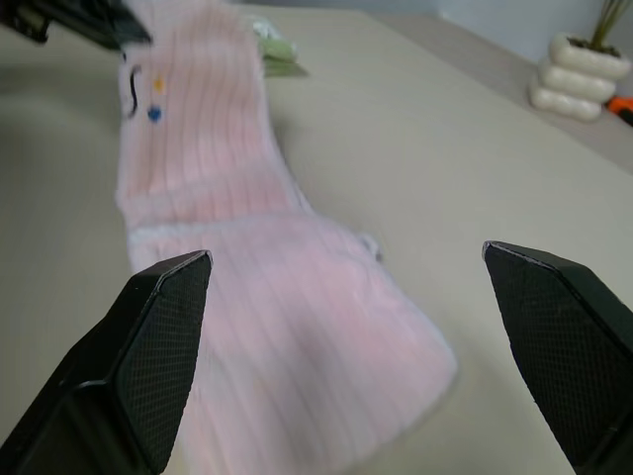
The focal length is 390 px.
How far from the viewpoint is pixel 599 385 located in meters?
0.061

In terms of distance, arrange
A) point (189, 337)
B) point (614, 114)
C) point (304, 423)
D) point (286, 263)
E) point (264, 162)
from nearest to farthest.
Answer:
point (189, 337)
point (304, 423)
point (286, 263)
point (264, 162)
point (614, 114)

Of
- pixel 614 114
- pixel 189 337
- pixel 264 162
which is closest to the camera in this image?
pixel 189 337

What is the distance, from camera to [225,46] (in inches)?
10.22

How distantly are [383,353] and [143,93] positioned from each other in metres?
0.204

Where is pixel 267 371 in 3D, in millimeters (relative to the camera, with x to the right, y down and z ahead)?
(-21, 62, 183)

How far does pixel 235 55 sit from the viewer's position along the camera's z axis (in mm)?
267

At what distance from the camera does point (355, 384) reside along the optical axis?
0.181m

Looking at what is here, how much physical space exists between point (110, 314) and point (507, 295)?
83 millimetres

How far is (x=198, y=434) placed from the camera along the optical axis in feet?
0.533

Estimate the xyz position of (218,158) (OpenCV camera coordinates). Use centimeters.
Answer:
(-6.8, -5.8, 28.5)

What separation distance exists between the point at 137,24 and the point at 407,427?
25.8 cm

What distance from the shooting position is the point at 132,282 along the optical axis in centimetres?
7.3

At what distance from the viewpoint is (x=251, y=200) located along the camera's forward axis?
0.904 feet

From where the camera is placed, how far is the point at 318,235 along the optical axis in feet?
0.792

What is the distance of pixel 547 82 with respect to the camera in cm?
50.5

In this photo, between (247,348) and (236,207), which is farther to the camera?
(236,207)

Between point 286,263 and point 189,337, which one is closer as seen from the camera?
point 189,337

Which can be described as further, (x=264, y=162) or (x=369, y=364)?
(x=264, y=162)

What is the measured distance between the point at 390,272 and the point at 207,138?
6.21 inches

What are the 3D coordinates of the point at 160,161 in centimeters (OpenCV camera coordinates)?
(-10.1, -5.1, 26.3)

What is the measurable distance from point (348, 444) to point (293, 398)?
0.101ft

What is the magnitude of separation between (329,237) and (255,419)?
0.112 m
